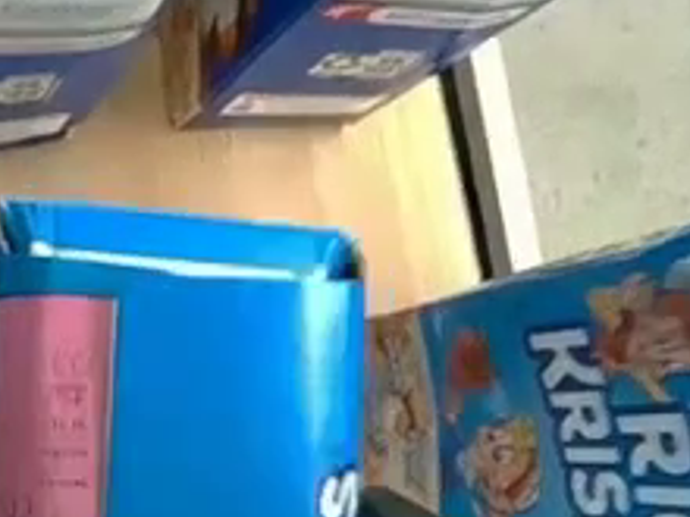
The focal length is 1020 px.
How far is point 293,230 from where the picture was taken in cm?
9.7

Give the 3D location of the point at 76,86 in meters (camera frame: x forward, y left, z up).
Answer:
(0.169, 0.045, 0.029)

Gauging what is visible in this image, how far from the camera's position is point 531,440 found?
167mm

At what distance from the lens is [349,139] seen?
0.244 metres

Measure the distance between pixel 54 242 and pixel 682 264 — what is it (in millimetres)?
84

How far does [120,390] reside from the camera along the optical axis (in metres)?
0.085

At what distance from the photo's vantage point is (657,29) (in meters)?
1.403

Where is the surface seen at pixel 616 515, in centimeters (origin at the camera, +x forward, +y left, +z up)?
(15.3, -3.7, -3.6)

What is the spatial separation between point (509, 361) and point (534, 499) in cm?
2.2

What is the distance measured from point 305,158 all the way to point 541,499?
0.103 m

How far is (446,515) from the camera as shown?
185 mm

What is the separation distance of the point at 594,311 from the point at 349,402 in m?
0.067

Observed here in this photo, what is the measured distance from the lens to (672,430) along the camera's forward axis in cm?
14.4

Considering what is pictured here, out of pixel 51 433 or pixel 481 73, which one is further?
pixel 481 73

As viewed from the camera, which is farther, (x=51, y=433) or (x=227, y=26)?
(x=227, y=26)

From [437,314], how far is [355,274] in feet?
0.284

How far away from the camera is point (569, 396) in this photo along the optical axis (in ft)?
0.520

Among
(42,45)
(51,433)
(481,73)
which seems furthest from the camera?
(481,73)

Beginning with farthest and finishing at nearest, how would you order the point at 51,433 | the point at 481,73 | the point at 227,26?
the point at 481,73
the point at 227,26
the point at 51,433

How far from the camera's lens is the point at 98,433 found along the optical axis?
0.276 ft

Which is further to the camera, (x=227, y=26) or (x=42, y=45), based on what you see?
(x=227, y=26)

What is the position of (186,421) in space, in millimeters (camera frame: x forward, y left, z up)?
(87, 14, -14)
